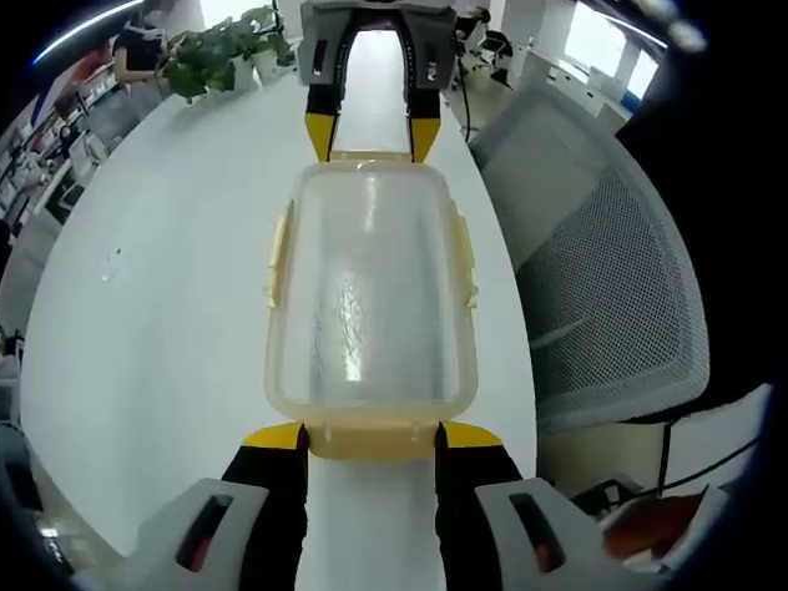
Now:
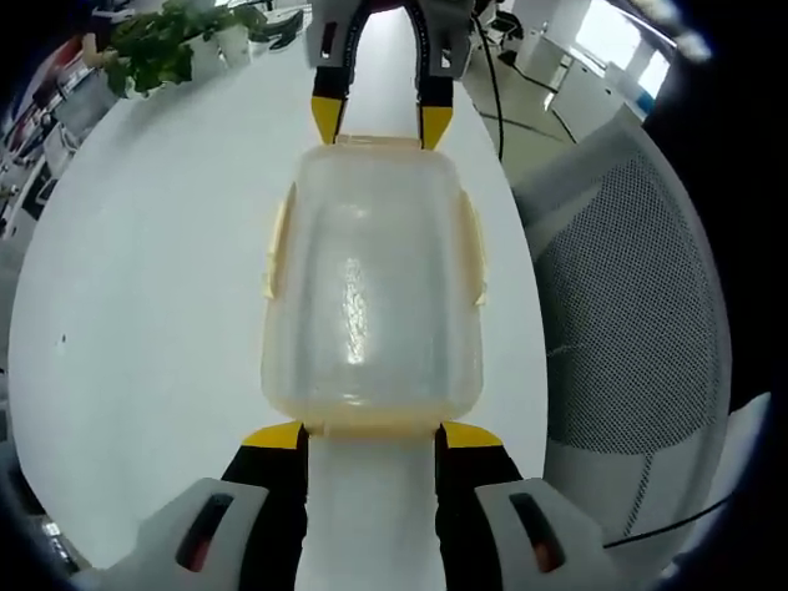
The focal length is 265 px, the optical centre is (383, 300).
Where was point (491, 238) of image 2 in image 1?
[450, 166]
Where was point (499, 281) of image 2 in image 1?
[455, 185]
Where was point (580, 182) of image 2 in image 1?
[507, 127]
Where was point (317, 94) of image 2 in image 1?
moved
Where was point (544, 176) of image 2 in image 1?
[485, 131]
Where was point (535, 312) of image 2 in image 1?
[484, 202]
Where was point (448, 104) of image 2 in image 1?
moved
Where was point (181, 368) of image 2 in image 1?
[238, 235]
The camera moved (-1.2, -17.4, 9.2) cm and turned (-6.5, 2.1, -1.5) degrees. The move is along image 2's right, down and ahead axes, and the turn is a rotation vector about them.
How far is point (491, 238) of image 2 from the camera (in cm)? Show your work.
In image 1: (450, 166)
Lens distortion: too large to triangulate
Depth by eye ≈ 23.5 cm
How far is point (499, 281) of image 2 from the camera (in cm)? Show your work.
In image 1: (455, 185)
Lens distortion: too large to triangulate
Depth by eye ≈ 22.1 cm
